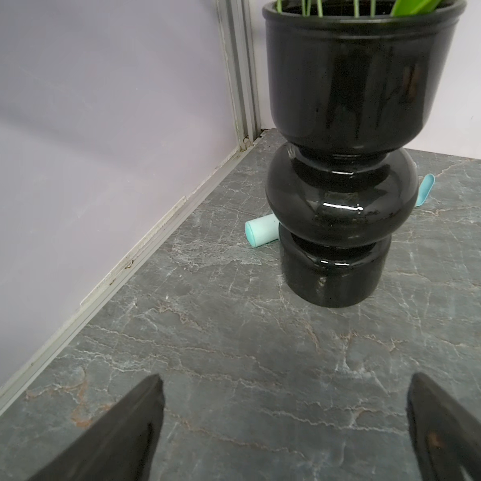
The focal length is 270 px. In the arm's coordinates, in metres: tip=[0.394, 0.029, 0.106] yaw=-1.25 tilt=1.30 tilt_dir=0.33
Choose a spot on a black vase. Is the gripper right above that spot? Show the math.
Black vase: at (342, 166)
Where the gripper would land: (286, 455)
Offset right in the image ~ 0.037 m
Offset up in the image ~ 0.108 m
Image right, in the arm's axes = (cos(yaw), sin(yaw)) = (cos(-1.25), sin(-1.25)) = (0.315, -0.949)
Image up, in the arm's axes = (-sin(yaw), cos(yaw)) = (0.949, 0.315)
Move = offset right * image right + offset up * image up = 0.037 * (0.315, -0.949) + 0.108 * (0.949, 0.315) = (0.114, -0.001) m
Target = tip + move = (0.394, 0.029) + (0.114, -0.001) = (0.508, 0.028) m
Length of the move = sqrt(0.114**2 + (-0.001)**2) = 0.114 m
Lined up (within 0.02 m)? 0.114 >= 0.02, so no
